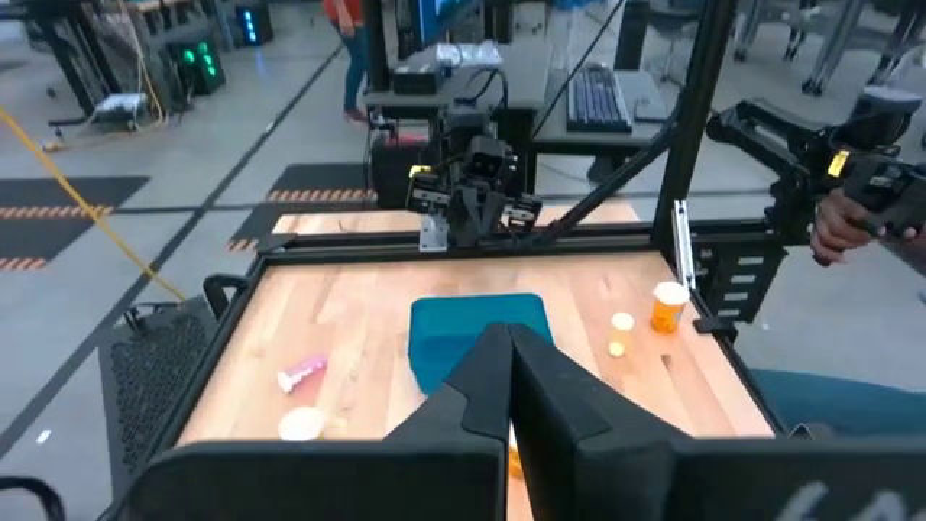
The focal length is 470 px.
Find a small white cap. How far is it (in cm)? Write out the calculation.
Position in the image: (304, 420)
Opposite edges: (279, 424), (324, 424)
Span in pixels = 324 − 279 = 45 px
True span ≈ 4.8 cm
Depth = focal length × true span / span in pixels = 470 × 4.8 / 45 = 50.1 cm
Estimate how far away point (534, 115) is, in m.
1.112
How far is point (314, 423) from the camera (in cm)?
50.4
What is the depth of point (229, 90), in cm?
459.6
